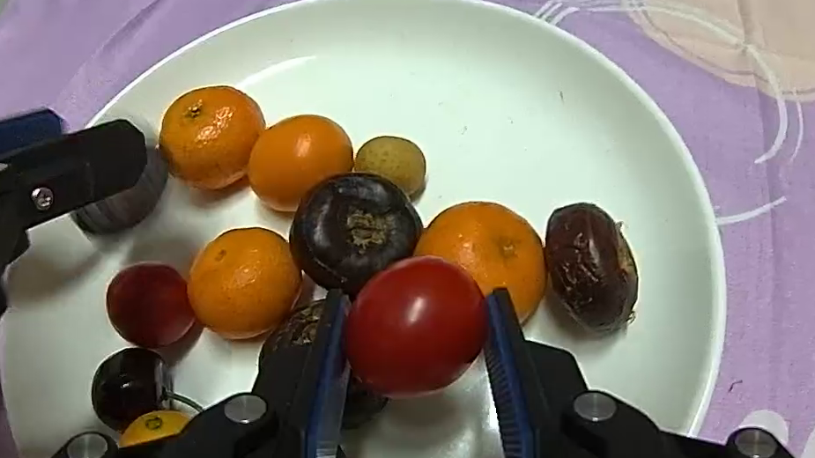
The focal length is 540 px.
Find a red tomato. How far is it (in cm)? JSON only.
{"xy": [417, 327], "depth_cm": 10.4}
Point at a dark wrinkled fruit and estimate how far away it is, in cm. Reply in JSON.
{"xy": [593, 276], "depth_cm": 14.3}
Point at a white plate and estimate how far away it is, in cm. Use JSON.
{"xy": [519, 116], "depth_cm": 22.1}
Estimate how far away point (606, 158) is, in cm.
19.5
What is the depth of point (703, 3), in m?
0.28
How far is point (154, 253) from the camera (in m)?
0.20
